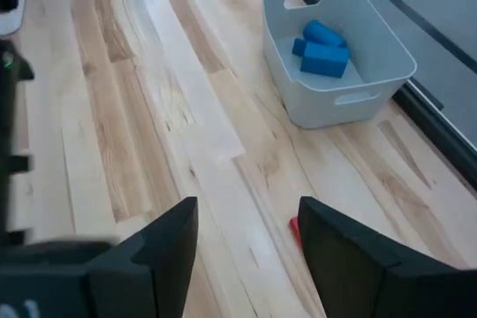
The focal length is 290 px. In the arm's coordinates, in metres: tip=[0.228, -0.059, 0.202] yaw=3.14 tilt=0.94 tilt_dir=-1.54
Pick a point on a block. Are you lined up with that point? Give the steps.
Block: pixel (319, 34)
Spot straight below the gripper: (243, 294)
Error right in the picture ≈ 0.126 m
Error up in the picture ≈ 0.344 m
Picture right, in the arm's axes = (cos(yaw), sin(yaw)) = (cos(3.14), sin(3.14)) = (-1.000, 0.002)
Picture up, in the arm's axes = (-sin(yaw), cos(yaw)) = (-0.002, -1.000)
Move = error right × picture right + error up × picture up = 0.126 × (-1.000, 0.002) + 0.344 × (-0.002, -1.000) = (-0.127, -0.344) m
New position = tip + move = (0.228, -0.059) + (-0.127, -0.344) = (0.101, -0.403) m
Length of the move = √((-0.127)² + (-0.344)²) = 0.367 m
Lined up (within 0.02 m)? 0.367 ≥ 0.02, so no
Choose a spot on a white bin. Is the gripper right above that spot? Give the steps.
White bin: pixel (327, 101)
Spot straight below the gripper: (243, 294)
Error right in the picture ≈ 0.103 m
Error up in the picture ≈ 0.191 m
Picture right, in the arm's axes = (cos(yaw), sin(yaw)) = (cos(3.14), sin(3.14)) = (-1.000, 0.002)
Picture up, in the arm's axes = (-sin(yaw), cos(yaw)) = (-0.002, -1.000)
Move = error right × picture right + error up × picture up = 0.103 × (-1.000, 0.002) + 0.191 × (-0.002, -1.000) = (-0.103, -0.191) m
New position = tip + move = (0.228, -0.059) + (-0.103, -0.191) = (0.125, -0.250) m
Length of the move = √((-0.103)² + (-0.191)²) = 0.217 m
Lined up (within 0.02 m)? 0.217 ≥ 0.02, so no
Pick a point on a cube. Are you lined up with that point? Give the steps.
Cube: pixel (299, 44)
Spot straight below the gripper: (243, 294)
Error right in the picture ≈ 0.098 m
Error up in the picture ≈ 0.335 m
Picture right, in the arm's axes = (cos(yaw), sin(yaw)) = (cos(3.14), sin(3.14)) = (-1.000, 0.002)
Picture up, in the arm's axes = (-sin(yaw), cos(yaw)) = (-0.002, -1.000)
Move = error right × picture right + error up × picture up = 0.098 × (-1.000, 0.002) + 0.335 × (-0.002, -1.000) = (-0.099, -0.335) m
New position = tip + move = (0.228, -0.059) + (-0.099, -0.335) = (0.129, -0.394) m
Length of the move = √((-0.099)² + (-0.335)²) = 0.349 m
Lined up (within 0.02 m)? 0.349 ≥ 0.02, so no
